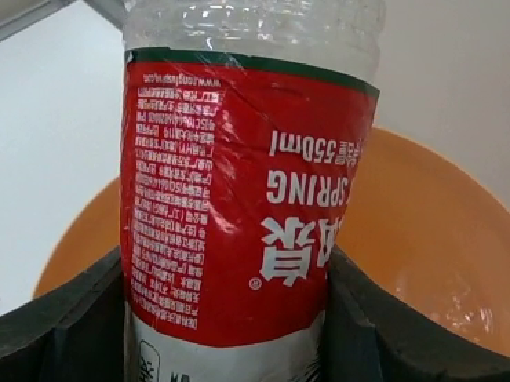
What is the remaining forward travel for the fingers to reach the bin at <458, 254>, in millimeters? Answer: Around 76mm to go.
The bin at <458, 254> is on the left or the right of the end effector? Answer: Hmm, right.
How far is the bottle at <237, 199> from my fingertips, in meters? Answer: 0.055m from the fingertips.
